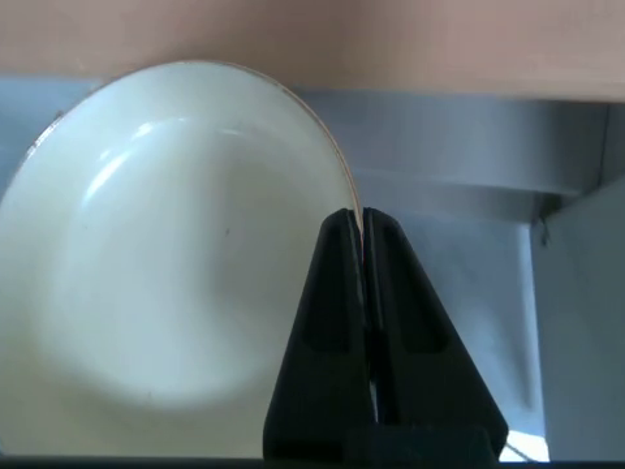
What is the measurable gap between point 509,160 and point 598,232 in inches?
5.39

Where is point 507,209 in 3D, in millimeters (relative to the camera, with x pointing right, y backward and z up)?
(337, -722, 44)

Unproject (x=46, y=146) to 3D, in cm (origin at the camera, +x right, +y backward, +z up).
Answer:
(-9.4, -15.4, 3.1)

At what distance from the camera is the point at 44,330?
0.16m

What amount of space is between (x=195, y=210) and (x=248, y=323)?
0.05 metres

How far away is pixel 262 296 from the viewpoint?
15.6 centimetres

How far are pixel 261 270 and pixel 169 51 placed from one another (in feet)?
0.34

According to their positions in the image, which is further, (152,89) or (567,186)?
(567,186)

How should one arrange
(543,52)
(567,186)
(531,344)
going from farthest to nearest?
(531,344) > (567,186) > (543,52)

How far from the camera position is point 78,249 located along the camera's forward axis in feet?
0.55

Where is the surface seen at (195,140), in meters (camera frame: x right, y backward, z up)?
(-0.044, -0.163, 0.036)

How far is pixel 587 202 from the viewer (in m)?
0.41

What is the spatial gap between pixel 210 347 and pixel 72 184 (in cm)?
8.1

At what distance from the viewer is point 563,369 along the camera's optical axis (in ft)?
1.67

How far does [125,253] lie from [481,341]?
818 millimetres

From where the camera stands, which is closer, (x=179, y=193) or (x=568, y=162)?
(x=179, y=193)

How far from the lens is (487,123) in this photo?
49.3 cm

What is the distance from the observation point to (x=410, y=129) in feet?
1.71

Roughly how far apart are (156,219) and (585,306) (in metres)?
0.42

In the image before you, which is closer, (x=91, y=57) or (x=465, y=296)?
(x=91, y=57)

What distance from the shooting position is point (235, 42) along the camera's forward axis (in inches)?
6.90

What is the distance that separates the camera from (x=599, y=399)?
0.39 m

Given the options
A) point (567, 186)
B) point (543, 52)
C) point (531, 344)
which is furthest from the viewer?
point (531, 344)
